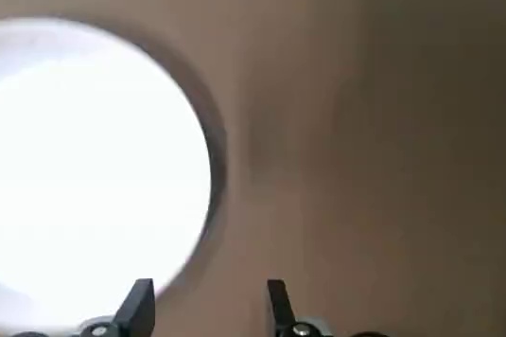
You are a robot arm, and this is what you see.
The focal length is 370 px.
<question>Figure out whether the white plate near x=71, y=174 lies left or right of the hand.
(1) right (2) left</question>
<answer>2</answer>
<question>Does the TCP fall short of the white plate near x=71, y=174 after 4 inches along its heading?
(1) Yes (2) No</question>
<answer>2</answer>
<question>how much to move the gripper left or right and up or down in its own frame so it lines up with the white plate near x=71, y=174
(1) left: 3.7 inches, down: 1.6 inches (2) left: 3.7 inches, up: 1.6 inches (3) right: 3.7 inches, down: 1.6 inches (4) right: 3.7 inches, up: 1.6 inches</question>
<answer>2</answer>
